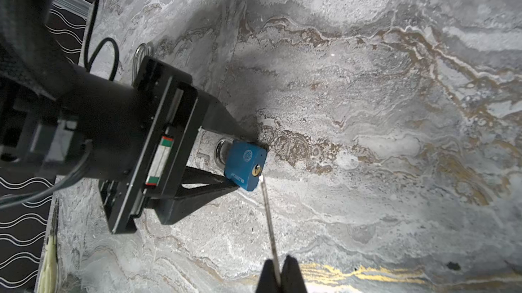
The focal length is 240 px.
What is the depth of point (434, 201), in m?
0.14
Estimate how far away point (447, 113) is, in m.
0.14
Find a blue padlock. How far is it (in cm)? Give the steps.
Pixel: (246, 159)
Edge pixels: (237, 184), (251, 144)
Span in the image = √((251 − 237)² + (184 − 144)²) = 42 px
Physical span ≈ 3.6 cm
Distance = focal length × physical span / span in the image = 240 × 3.6 / 42 = 20.6 cm
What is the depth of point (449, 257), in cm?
13.2
